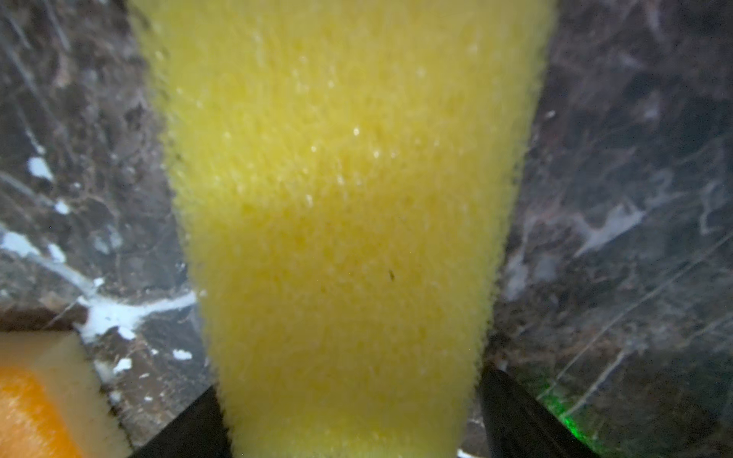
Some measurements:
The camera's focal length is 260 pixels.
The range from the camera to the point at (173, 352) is 9 centimetres.
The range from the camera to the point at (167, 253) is 8 centimetres.
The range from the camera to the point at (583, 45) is 6 centimetres.
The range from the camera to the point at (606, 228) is 8 centimetres.
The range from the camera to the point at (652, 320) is 9 centimetres.
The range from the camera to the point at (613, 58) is 6 centimetres.
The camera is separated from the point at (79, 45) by 6 centimetres.
